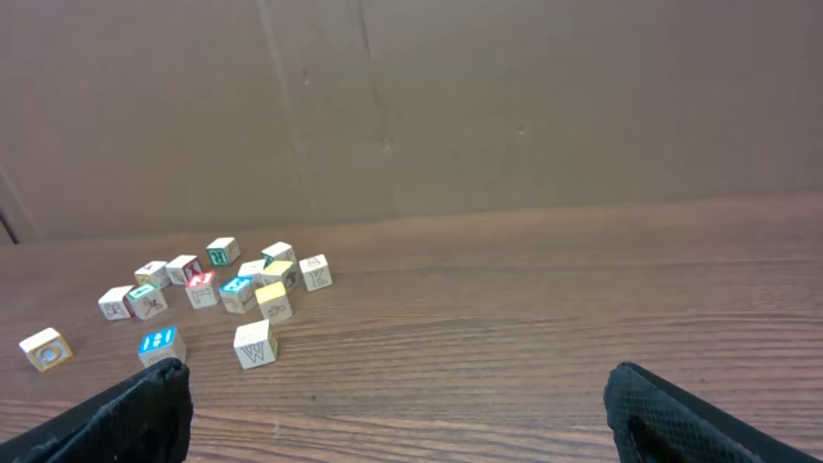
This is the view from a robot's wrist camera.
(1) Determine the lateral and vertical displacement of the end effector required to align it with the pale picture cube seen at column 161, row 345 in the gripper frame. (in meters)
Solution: left: 0.237 m; down: 0.193 m
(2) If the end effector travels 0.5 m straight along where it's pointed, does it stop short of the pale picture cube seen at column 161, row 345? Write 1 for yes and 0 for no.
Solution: 0
